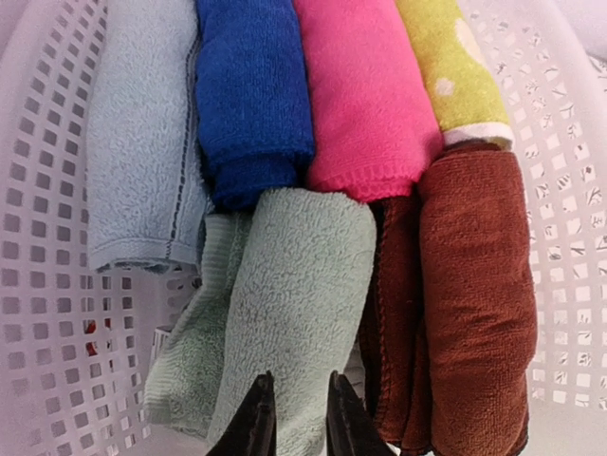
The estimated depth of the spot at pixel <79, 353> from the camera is 11.2 cm.
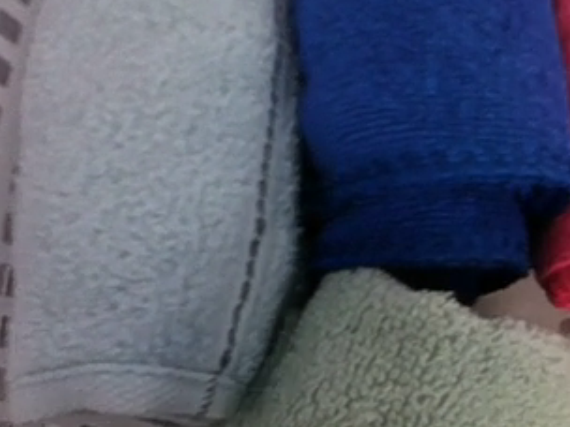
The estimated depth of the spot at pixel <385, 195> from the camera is 10.3 cm.
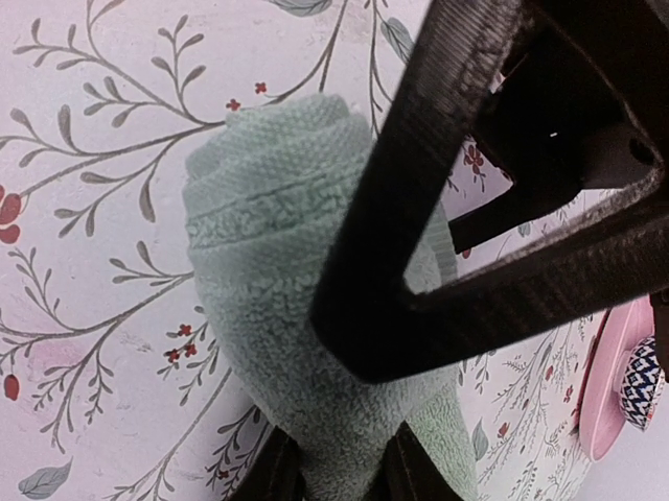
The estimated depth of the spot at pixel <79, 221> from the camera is 7.8 cm.
